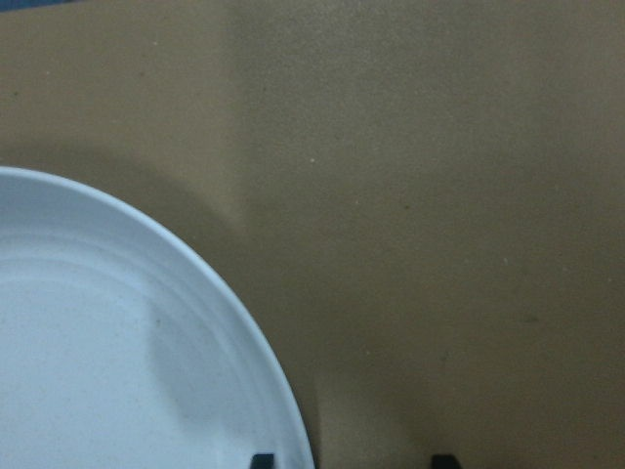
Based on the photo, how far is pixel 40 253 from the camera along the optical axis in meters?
0.17

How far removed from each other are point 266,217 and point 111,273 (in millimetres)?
60

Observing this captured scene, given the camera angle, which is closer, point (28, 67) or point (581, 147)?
point (581, 147)

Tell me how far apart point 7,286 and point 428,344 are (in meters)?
0.16

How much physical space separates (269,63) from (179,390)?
125mm

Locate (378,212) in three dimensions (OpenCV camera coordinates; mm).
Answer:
(23, -7, 163)

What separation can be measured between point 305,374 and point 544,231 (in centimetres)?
9.9

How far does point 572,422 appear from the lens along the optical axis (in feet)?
0.51

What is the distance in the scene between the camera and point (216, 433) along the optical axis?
0.534 feet

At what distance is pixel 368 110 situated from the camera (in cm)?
16.4

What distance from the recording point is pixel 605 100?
156mm

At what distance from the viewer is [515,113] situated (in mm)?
159

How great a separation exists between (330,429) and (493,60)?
5.69 inches

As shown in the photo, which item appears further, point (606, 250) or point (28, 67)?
point (28, 67)

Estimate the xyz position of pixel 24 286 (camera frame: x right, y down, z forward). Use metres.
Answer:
(-0.110, 0.021, 0.172)

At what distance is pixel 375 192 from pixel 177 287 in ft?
0.26

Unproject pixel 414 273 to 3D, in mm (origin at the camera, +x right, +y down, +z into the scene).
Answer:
(36, 14, 162)

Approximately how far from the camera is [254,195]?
0.17m

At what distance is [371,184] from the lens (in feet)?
0.54

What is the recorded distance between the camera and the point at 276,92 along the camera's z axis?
0.17 m
